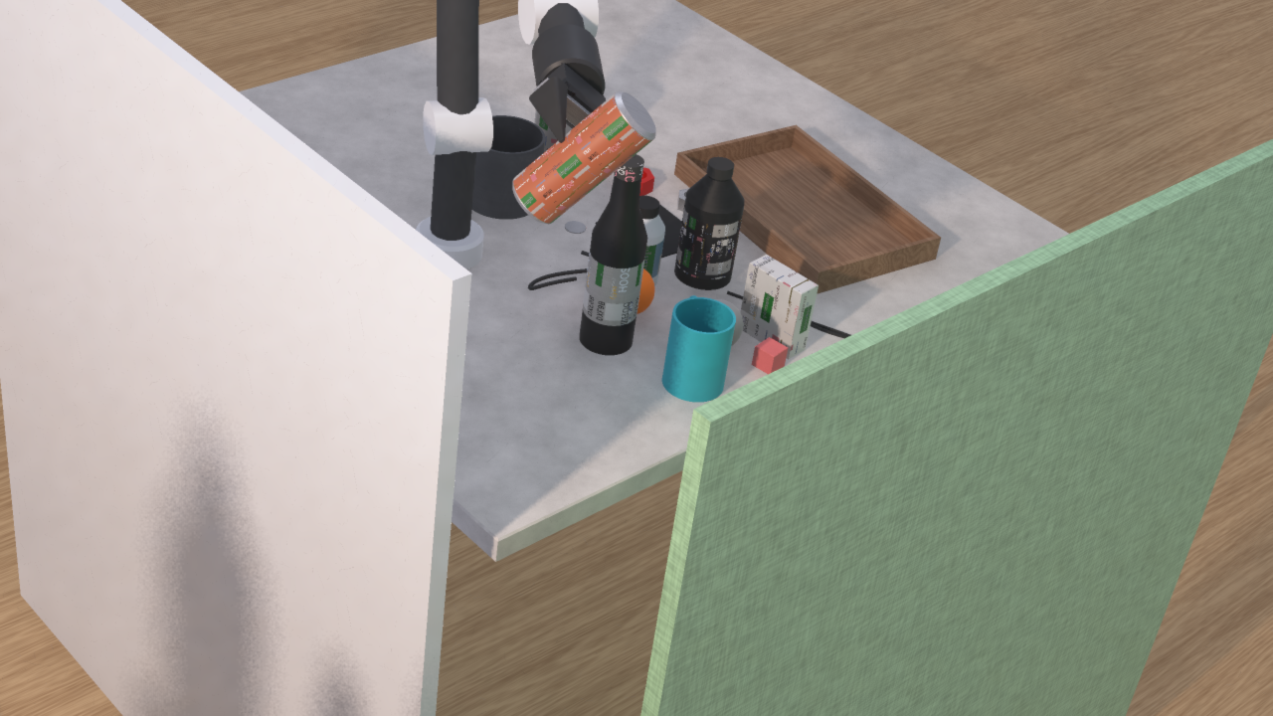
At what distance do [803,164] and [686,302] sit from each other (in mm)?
508

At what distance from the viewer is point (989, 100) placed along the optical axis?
427.3 cm

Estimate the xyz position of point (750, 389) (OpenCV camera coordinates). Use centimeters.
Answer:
(9.3, 2.5, 156.5)

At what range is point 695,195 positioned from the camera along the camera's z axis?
2.188 m

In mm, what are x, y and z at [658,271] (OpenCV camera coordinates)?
(26, -100, 2230)

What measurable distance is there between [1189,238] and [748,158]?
0.686 m

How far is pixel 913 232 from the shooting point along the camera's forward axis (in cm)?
236.8

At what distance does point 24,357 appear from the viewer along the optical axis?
2387 millimetres

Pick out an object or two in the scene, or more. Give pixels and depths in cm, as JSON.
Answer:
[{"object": "bottle", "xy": [710, 229], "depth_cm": 219.1}]

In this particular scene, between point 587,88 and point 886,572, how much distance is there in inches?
21.88

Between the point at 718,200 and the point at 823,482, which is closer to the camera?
the point at 823,482

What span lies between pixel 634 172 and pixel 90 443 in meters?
0.787

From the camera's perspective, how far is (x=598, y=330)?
82.51 inches

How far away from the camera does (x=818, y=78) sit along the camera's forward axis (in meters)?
4.264

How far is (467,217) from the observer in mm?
2191

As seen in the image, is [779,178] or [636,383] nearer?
[636,383]

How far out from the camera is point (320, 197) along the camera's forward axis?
5.608ft

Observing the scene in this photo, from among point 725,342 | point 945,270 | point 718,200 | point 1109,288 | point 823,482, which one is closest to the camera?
point 823,482
